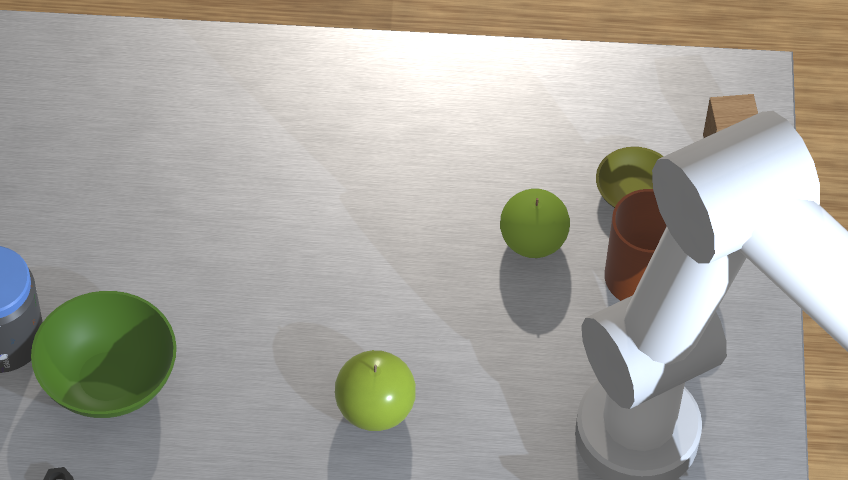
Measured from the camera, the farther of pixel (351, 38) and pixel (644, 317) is pixel (351, 38).
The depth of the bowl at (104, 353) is 2.49 meters.
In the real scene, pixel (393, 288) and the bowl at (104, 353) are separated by 0.29 meters, point to point.
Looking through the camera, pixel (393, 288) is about 2.54 meters away.
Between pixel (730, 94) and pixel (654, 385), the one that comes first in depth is pixel (654, 385).
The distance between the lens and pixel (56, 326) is 2.47 meters.
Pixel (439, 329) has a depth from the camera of 2.51 meters.
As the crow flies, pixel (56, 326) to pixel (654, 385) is 0.60 meters.
